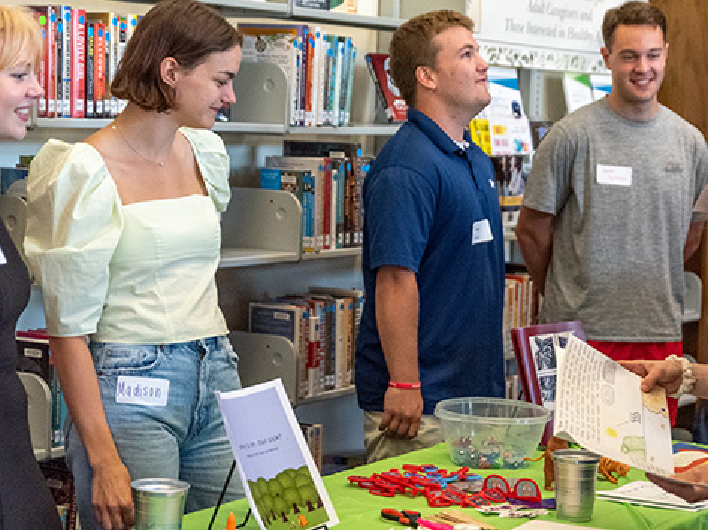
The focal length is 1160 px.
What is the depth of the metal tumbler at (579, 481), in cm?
201.2
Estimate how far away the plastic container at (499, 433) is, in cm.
230.9
